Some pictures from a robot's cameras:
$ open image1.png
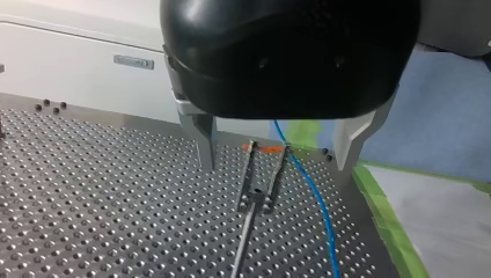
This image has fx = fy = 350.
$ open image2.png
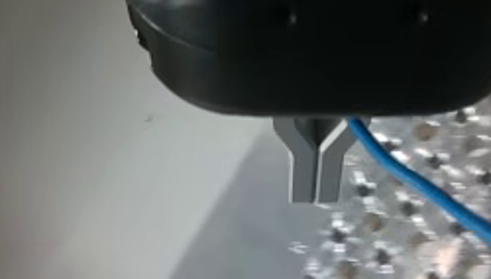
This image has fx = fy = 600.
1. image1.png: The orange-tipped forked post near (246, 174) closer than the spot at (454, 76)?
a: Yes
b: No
a
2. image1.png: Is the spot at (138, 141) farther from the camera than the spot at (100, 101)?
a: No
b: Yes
a
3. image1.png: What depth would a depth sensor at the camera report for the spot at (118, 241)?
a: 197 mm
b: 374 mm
b
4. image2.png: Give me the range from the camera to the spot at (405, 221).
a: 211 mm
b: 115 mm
a
